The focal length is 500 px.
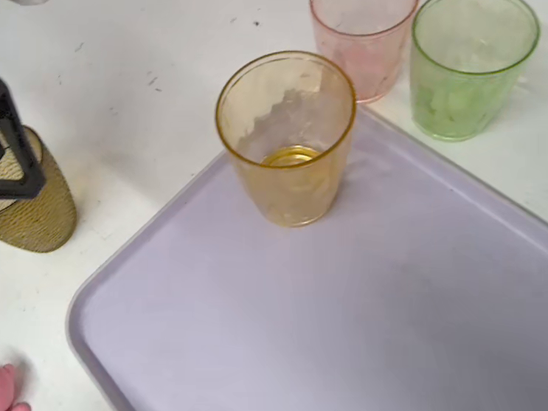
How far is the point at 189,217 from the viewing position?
0.376 metres

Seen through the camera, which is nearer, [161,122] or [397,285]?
[397,285]

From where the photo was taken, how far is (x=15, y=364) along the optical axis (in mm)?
337

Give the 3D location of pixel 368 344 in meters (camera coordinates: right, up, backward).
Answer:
(0.057, -0.082, -0.322)

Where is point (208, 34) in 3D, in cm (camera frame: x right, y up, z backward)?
(-6.4, 15.1, -46.9)

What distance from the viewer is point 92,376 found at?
0.313 m

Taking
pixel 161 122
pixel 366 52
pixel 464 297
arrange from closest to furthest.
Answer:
pixel 464 297, pixel 366 52, pixel 161 122

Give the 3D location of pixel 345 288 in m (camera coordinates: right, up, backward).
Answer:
(0.046, -0.052, -0.340)

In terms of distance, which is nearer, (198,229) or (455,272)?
(455,272)

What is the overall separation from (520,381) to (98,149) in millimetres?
345

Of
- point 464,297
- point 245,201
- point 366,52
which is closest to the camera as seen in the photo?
point 464,297

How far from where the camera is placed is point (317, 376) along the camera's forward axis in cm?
31.5

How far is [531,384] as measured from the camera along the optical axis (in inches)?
11.97

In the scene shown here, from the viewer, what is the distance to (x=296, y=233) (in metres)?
0.362

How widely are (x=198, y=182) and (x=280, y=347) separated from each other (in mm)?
135

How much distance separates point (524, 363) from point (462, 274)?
58 millimetres

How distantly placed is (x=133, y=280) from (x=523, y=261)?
261mm

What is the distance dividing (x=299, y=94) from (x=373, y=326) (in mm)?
152

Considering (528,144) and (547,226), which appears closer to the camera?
(547,226)

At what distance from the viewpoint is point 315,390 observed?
311 mm

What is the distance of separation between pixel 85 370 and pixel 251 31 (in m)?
0.310

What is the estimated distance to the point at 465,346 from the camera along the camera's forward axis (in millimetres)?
317

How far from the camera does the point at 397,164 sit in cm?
38.0
